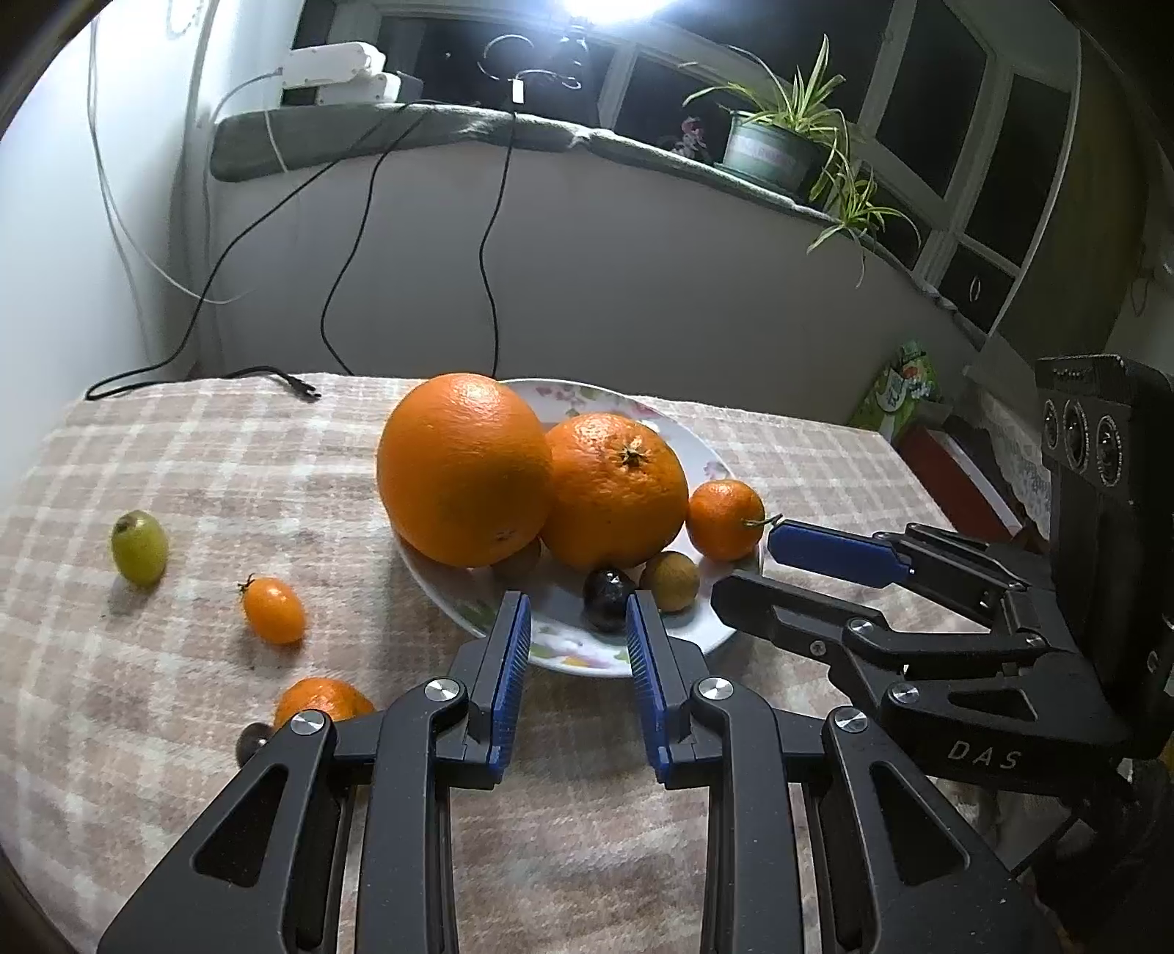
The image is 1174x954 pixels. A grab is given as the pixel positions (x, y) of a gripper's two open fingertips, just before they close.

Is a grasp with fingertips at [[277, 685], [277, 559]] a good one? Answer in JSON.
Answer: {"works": true}

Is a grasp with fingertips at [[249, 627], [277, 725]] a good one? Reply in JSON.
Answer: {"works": false, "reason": "finger_hits_object"}

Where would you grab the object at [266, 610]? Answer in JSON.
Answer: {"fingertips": [[234, 644], [320, 589]]}

